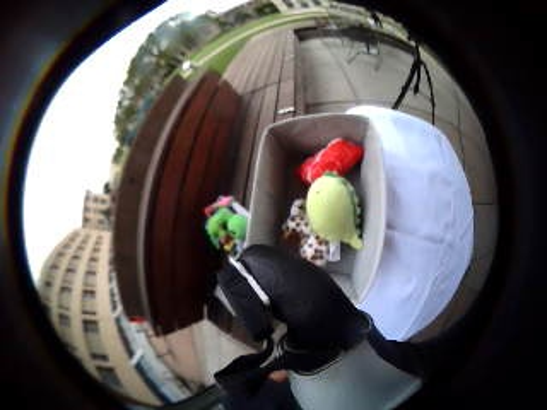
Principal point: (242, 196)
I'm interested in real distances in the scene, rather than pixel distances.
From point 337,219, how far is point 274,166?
0.197 metres

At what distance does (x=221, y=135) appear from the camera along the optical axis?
1066 mm

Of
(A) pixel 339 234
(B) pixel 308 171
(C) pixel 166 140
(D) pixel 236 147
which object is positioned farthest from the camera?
(D) pixel 236 147

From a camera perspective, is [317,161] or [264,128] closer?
[317,161]

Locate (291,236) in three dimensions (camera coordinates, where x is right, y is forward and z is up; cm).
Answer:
(11.9, 30.8, -10.0)

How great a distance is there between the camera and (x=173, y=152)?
792 millimetres

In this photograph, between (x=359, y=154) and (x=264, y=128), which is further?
(x=264, y=128)

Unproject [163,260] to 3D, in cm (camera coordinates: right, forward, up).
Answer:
(-51.8, 72.3, -41.9)

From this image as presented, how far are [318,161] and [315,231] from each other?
0.534 feet

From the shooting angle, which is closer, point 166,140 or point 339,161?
point 339,161

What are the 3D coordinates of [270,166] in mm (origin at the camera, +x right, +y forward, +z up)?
(70, 324, 75)

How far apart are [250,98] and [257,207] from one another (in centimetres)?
135.4

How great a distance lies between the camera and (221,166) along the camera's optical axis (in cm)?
107.7

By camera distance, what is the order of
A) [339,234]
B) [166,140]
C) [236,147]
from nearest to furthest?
[339,234] < [166,140] < [236,147]

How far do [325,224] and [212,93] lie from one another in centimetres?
129.9

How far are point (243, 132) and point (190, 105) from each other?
0.481 m

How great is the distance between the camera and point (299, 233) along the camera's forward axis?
0.294m

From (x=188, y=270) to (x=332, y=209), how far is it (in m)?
0.996

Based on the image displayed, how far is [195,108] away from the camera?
873 millimetres

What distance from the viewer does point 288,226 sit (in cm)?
31.4

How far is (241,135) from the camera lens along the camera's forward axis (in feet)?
3.441

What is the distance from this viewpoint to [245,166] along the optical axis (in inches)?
36.91

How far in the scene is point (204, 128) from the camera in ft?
3.092
